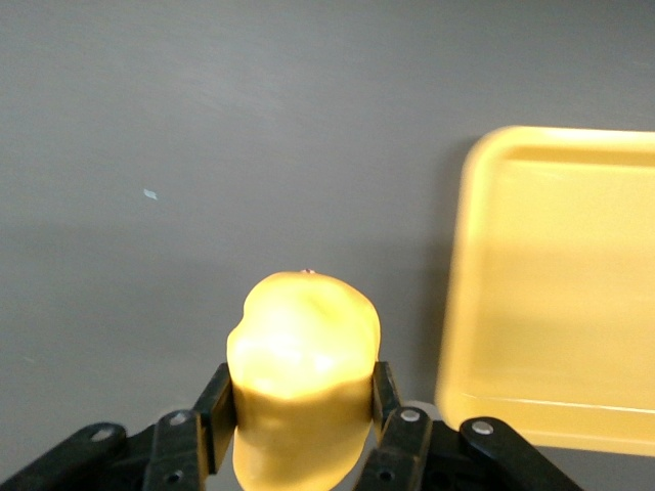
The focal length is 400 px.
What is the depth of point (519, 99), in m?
0.305
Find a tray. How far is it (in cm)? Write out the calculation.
Location: (549, 345)
Endpoints: (544, 444), (558, 129)
Size in pixels = √((558 − 544)² + (444 − 129)²) = 315 px
Actual size ≈ 25.5 cm
Depth = focal length × actual size ÷ size in pixels = 400 × 25.5 ÷ 315 = 32.4 cm
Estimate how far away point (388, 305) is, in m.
0.347
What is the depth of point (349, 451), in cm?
15.4
